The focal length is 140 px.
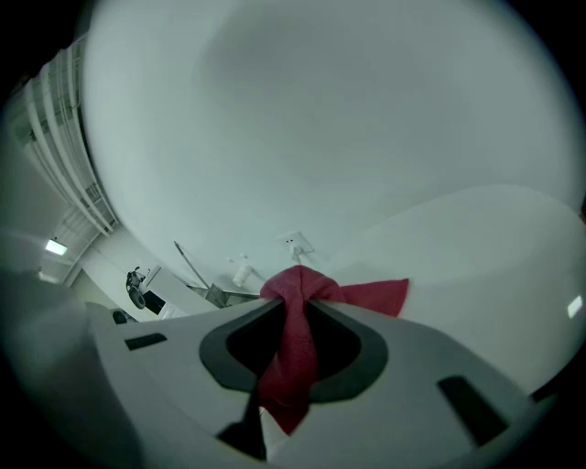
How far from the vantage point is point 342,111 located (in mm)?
157

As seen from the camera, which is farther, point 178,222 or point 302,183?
point 178,222

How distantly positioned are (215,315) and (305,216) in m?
0.275

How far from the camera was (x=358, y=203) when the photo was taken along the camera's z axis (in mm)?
251

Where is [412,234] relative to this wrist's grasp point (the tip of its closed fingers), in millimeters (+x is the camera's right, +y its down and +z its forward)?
(123, -50, 5)

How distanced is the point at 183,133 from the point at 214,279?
117.0 centimetres

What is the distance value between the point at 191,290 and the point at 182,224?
12.95 inches

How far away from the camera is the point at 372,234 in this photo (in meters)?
0.153

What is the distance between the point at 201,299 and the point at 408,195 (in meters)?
0.863

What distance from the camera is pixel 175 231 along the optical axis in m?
0.688

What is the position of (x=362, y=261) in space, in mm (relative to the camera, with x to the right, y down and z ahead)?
(70, 30, 132)

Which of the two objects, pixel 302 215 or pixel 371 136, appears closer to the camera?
pixel 371 136

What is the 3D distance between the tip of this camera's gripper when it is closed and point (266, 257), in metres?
0.414

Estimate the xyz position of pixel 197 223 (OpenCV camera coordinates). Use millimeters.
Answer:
(-413, -35, 523)

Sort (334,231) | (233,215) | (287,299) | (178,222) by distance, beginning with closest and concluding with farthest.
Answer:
(287,299), (334,231), (233,215), (178,222)

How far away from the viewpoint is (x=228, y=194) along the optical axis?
351 millimetres

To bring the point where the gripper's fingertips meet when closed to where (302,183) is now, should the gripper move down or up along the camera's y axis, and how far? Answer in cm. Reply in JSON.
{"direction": "up", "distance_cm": 14.9}

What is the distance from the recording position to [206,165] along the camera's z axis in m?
0.302

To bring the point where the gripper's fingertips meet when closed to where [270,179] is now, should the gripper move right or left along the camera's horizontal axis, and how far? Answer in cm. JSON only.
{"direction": "left", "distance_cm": 4.3}

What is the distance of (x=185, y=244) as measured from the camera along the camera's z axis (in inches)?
29.94

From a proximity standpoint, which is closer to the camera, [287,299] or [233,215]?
[287,299]

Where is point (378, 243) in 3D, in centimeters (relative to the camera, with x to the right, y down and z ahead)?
(9.2, 1.2, 13.6)

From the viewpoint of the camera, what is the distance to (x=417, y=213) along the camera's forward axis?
127 millimetres

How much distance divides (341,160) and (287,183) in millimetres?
113

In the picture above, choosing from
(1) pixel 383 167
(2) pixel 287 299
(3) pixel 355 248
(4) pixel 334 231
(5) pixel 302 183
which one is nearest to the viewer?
(2) pixel 287 299

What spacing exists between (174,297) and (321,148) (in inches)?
30.84

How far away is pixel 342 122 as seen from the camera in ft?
0.553
